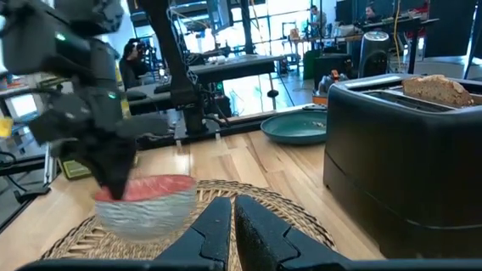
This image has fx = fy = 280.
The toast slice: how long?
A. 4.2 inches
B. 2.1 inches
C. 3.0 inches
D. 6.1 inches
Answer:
C. 3.0 inches
